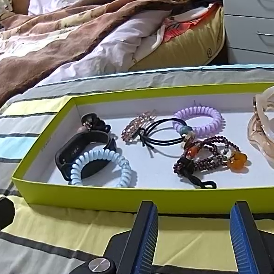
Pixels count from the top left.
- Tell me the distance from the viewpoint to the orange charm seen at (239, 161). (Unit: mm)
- 237 mm
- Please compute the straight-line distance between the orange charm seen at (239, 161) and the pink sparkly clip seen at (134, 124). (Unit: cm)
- 13.1 cm
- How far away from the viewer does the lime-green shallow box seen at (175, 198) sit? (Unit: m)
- 0.203 m
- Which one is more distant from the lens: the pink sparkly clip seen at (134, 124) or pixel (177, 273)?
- The pink sparkly clip seen at (134, 124)
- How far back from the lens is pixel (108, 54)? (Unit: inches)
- 29.8 in
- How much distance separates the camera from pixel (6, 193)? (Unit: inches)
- 11.5 in
